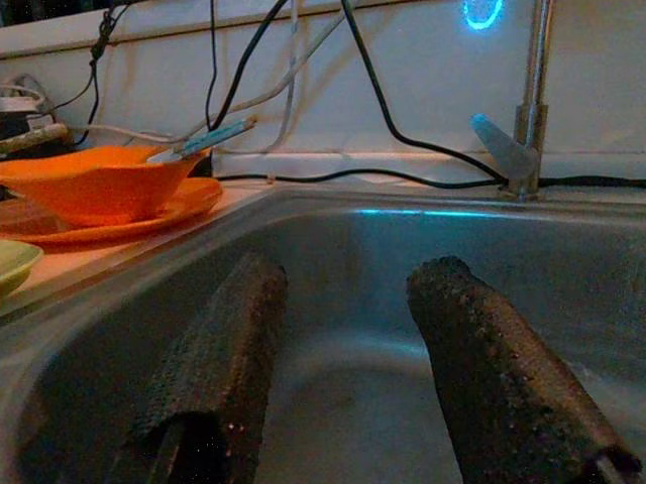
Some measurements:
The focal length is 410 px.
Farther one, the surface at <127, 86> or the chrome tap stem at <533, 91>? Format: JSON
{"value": "surface at <127, 86>"}

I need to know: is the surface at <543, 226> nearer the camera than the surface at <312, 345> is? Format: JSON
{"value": true}

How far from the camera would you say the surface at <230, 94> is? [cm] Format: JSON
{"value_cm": 44.9}

